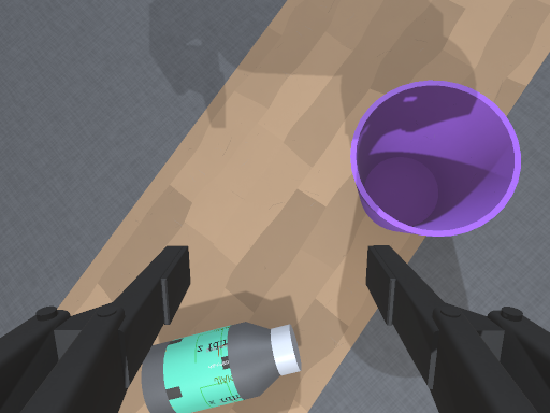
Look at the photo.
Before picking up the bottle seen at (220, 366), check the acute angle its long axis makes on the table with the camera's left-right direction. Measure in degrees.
about 14 deg
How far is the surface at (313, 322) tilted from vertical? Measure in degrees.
about 90 deg
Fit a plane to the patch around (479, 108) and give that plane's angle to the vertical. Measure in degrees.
about 9 deg
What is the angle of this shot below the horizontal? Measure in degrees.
about 77 deg
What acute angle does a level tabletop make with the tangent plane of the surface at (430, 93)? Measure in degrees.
about 82 deg
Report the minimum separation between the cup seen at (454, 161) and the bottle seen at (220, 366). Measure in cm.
about 9 cm
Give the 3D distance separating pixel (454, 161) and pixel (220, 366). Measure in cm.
about 20 cm
